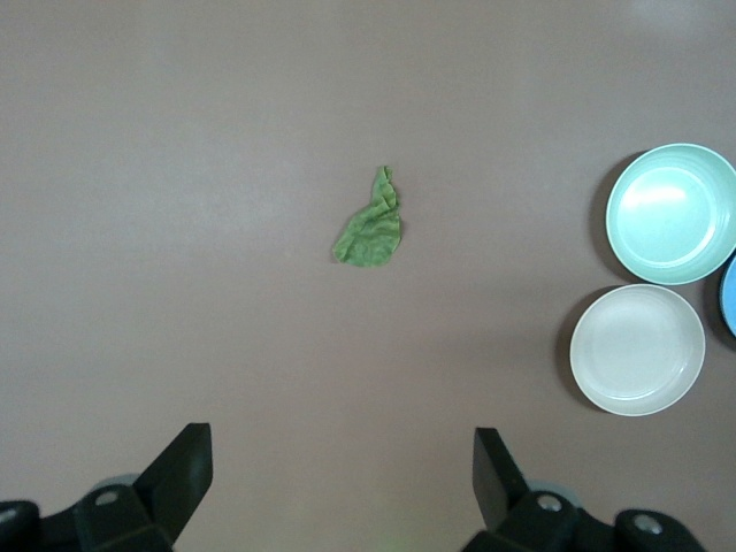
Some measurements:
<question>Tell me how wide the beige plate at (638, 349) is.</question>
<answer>19.9 cm</answer>
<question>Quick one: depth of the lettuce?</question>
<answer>64.3 cm</answer>
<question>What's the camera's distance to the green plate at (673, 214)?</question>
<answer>64.4 cm</answer>
